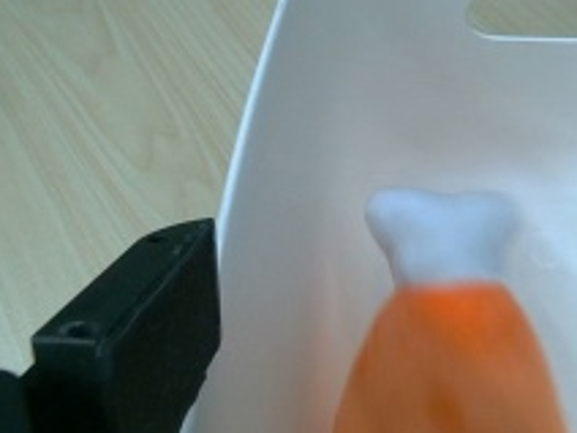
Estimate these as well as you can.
Looking at the spot at column 47, row 235 and the spot at column 121, row 366, the one further back is the spot at column 47, row 235.
Measured from the camera, the spot at column 420, row 63 is 22.0 cm away.
The estimated depth of the spot at column 83, row 23 from the camera is 38.1 cm.
From the spot at column 461, row 137 to the spot at column 83, row 23 it is 25.2 cm.
The actual distance between the spot at column 420, row 63 and the spot at column 246, row 232 is close to 12.0 cm.
